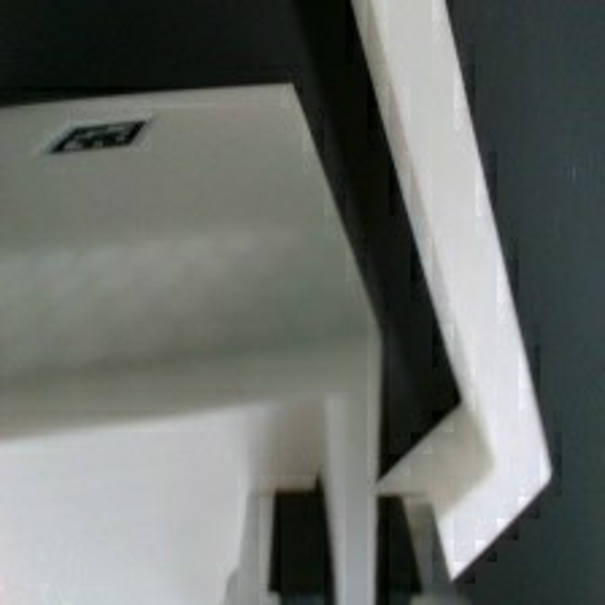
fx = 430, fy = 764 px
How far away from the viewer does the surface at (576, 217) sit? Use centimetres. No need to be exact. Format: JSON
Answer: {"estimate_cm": 19}
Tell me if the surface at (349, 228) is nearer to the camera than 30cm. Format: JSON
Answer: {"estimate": true}
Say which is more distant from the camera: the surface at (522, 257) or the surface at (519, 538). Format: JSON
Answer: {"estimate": "surface at (519, 538)"}
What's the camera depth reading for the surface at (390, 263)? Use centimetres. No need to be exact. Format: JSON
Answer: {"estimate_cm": 18}
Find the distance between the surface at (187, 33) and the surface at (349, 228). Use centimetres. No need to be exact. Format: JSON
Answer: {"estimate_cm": 7}
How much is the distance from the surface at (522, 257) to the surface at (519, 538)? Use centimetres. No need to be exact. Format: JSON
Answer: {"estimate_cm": 9}
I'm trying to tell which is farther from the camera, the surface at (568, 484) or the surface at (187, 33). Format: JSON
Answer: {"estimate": "surface at (568, 484)"}
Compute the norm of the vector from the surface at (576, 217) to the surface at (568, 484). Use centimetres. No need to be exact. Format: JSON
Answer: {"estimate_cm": 8}
